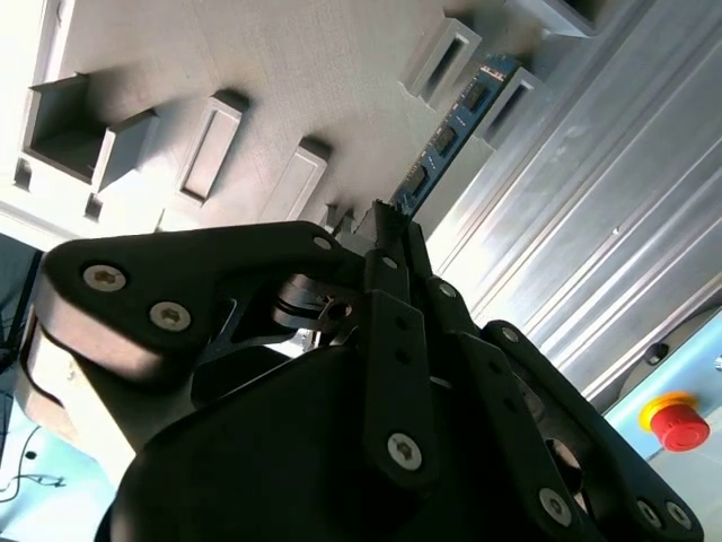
Prompt: Does point (656,331) sit beyond the 50 centimetres mark from the camera?
Response: No.

Prompt: Does point (521,346) sit beyond the 9 centimetres mark from the camera?
Response: Yes.

Prompt: Does point (122,330) sit beyond the 10 centimetres mark from the camera?
Response: No.

Prompt: Does point (149,151) sit beyond the 40 centimetres mark from the camera?
Response: No.

Prompt: Does point (407,368) sit beyond the 10 centimetres mark from the camera?
Response: No.

